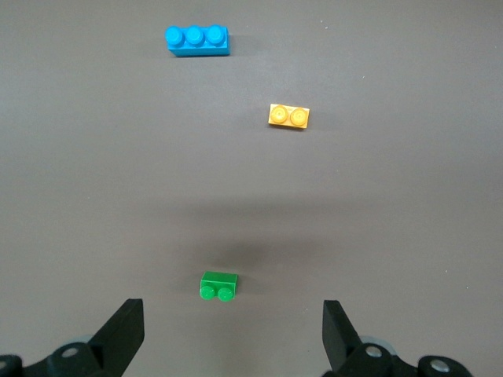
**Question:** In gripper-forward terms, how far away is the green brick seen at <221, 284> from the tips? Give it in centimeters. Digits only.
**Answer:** 37.2

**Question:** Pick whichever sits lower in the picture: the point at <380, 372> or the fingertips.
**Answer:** The point at <380, 372>.

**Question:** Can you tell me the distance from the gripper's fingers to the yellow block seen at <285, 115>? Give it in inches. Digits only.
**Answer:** 14.3

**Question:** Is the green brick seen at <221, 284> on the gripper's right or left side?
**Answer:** left

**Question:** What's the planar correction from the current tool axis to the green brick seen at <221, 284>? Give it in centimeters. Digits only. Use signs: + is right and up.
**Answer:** (-4.9, -13.8)

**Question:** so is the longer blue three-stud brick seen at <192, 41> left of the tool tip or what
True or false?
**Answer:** True.

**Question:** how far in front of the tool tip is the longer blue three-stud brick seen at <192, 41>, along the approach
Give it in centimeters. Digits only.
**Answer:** 32.2

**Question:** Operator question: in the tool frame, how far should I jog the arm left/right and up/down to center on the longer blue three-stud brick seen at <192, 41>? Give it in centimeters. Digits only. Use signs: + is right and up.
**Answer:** (-8.3, 26.5)

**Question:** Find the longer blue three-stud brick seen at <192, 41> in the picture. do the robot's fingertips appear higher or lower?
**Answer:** Lower.

